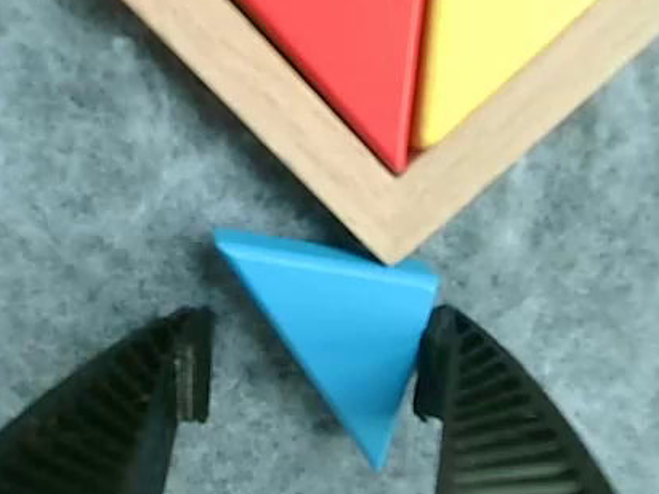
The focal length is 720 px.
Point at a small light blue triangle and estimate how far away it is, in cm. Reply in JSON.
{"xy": [345, 319], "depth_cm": 10.5}
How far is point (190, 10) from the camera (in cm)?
9.4
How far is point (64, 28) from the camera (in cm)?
10.2
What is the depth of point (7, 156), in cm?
10.7
